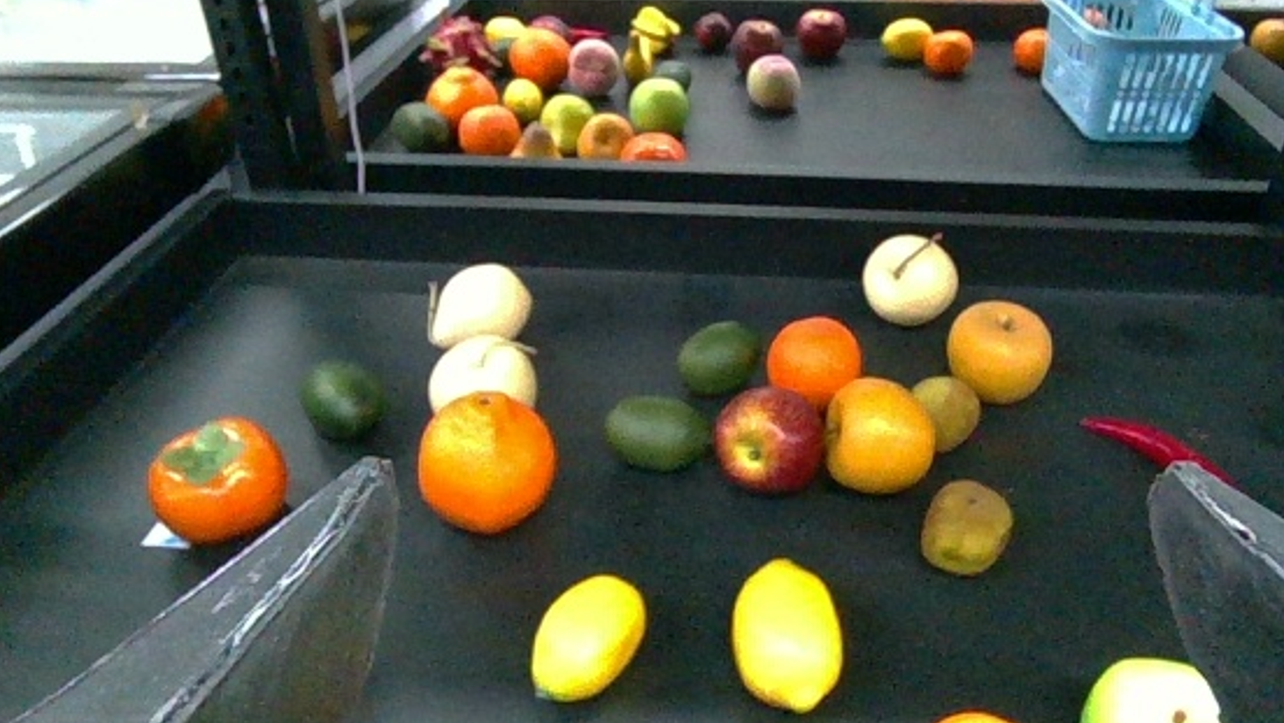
Question: If I poke the left side of the red apple, as seen in the image, does it move closer to the red chili seen at (x=1150, y=442)?
Answer: yes

Question: To keep the red chili seen at (x=1150, y=442) from colliding with the persimmon, which sideways direction in the image should it not be moved, left or right?
Answer: left

Question: With x increasing rightward, is the step dx from the image centre to the blue basket seen at (x=1143, y=59) positive?
Answer: yes

Question: Which way should the camera pan to bring the persimmon to the centre of the view, left or right?
Answer: left

